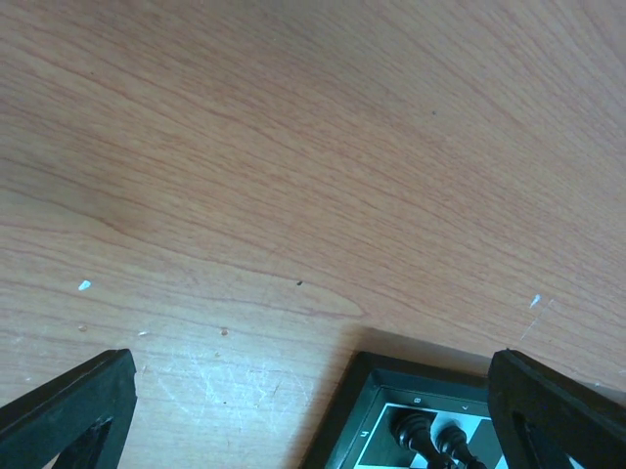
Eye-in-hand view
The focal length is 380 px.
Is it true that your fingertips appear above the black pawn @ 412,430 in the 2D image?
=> yes
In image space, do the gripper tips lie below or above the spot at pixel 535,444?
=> above
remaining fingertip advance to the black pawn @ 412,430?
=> 43 mm
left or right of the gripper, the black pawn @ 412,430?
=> right
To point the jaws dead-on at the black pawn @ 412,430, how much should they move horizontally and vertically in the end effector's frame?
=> 44 mm right, 76 mm down
